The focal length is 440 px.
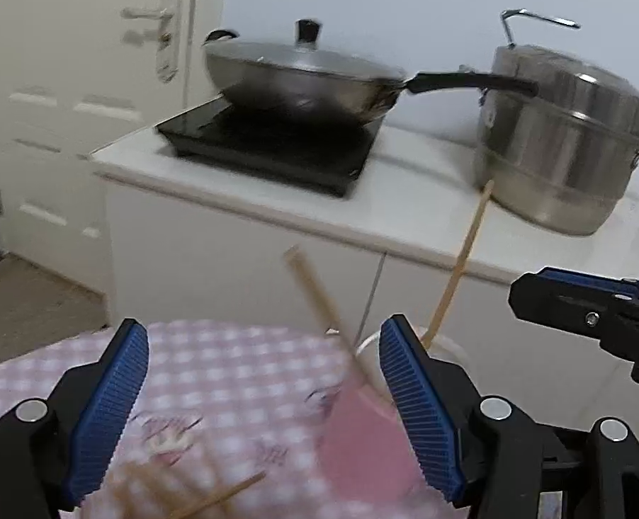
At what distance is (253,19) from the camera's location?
83.0 cm

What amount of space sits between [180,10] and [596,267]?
0.952 meters

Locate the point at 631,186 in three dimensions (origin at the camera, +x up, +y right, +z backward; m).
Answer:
(0.142, 0.735, -0.823)

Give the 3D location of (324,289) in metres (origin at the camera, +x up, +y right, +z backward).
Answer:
(-0.036, 0.006, -0.527)

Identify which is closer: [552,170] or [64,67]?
[552,170]

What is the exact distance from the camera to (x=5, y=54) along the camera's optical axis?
0.991 metres

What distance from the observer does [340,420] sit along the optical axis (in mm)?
263

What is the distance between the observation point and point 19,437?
60mm

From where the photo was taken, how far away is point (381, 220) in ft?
1.660

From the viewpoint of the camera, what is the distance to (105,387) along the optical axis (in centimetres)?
8.2

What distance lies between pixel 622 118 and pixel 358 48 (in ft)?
1.782

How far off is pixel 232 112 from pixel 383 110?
0.229 meters

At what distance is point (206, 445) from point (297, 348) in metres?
0.133

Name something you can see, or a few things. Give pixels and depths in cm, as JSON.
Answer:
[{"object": "closed door", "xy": [91, 59], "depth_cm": 95.1}]

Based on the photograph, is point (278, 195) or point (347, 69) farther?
point (347, 69)

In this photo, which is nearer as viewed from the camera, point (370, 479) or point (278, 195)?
point (370, 479)

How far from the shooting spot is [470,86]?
0.491 meters

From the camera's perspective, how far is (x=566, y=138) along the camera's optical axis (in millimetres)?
503
